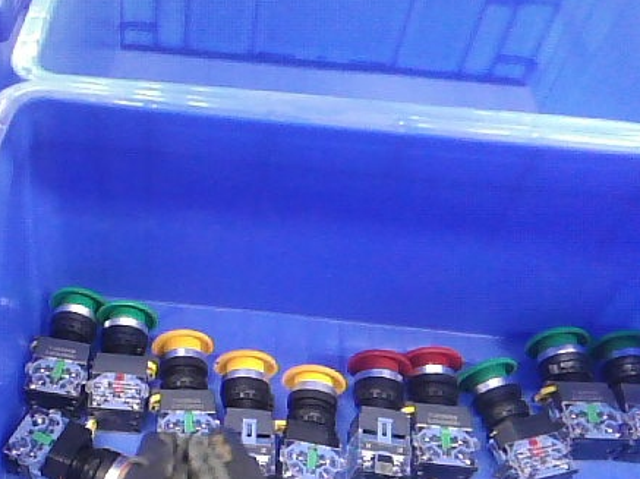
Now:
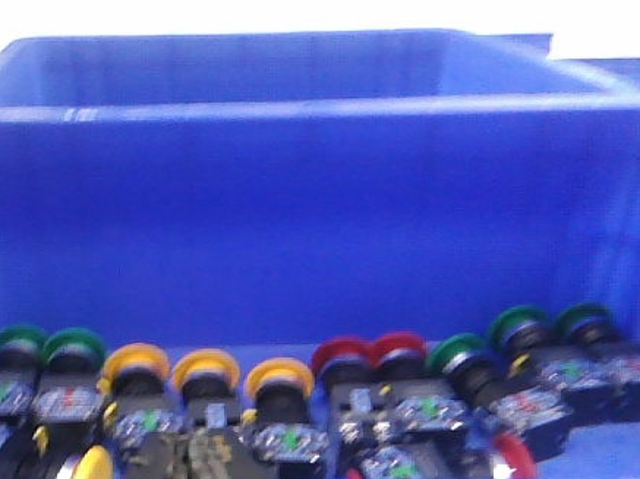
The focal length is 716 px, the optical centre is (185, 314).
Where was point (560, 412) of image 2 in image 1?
[565, 465]
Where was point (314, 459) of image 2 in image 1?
out of view
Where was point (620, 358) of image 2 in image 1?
out of view
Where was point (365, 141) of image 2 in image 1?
[454, 166]
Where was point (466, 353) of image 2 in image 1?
[498, 379]
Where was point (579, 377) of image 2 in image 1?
[596, 422]
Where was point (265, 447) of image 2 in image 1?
[288, 464]
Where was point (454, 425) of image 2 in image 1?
[464, 462]
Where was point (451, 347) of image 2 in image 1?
[485, 371]
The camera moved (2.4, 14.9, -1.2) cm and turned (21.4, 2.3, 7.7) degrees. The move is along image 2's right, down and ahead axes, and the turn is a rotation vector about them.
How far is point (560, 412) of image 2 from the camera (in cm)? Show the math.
Same point in image 1: (565, 465)
Lens distortion: small
With the camera's turn undone = (565, 465) rotated by (-21.4, -2.3, -7.7) degrees = (621, 713)
Disparity in y = 713 - 412 = 301 px
Pixels from centre = 713 - 314 = 399 px
Depth = (focal length × move down - pixels from centre × move ahead) / disparity = (716 × 14.9 - 399 × (-1.2)) / 301 = (10668.4 - (-478.8)) / 301 = 11147.2 / 301 = 37.0 cm
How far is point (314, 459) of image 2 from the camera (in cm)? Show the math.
Same point in image 1: out of view, so can't triangulate
Depth ≈ 34.8 cm
